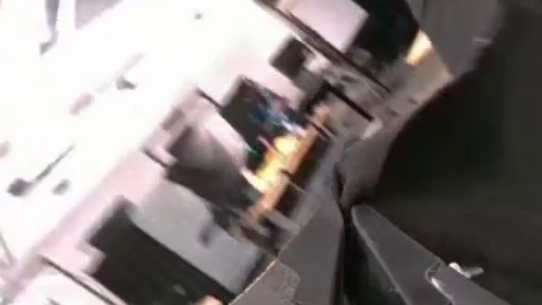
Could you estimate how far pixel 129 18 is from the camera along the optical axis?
151.06 inches

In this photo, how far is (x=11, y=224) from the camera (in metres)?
3.507

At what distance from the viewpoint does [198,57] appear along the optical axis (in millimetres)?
3970

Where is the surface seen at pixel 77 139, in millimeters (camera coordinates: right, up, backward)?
(-1590, 109, -3795)

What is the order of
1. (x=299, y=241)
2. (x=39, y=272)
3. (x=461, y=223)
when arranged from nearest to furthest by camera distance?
(x=299, y=241) < (x=461, y=223) < (x=39, y=272)

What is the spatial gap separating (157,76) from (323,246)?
4054mm

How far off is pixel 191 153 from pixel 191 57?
0.875 metres

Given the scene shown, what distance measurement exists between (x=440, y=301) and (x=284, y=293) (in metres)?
0.022

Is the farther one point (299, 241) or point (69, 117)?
point (69, 117)

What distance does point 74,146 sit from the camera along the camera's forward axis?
378.2 centimetres

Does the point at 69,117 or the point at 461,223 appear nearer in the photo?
the point at 461,223

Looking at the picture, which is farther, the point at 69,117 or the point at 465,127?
the point at 69,117

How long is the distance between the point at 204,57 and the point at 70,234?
181.1 centimetres

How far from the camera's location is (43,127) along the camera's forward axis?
3.720m

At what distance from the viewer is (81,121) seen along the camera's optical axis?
3.812 m

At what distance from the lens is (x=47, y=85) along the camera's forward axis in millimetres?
3691

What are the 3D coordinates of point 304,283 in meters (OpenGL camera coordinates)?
(0.005, -0.020, -0.067)

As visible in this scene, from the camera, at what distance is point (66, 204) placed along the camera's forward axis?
11.988 ft

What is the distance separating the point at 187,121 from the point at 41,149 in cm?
118.3

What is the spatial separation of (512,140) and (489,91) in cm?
2.9

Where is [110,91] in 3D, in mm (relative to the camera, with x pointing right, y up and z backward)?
(-1353, 521, -3879)

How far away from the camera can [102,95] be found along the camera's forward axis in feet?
12.566

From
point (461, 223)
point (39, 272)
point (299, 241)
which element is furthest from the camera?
point (39, 272)
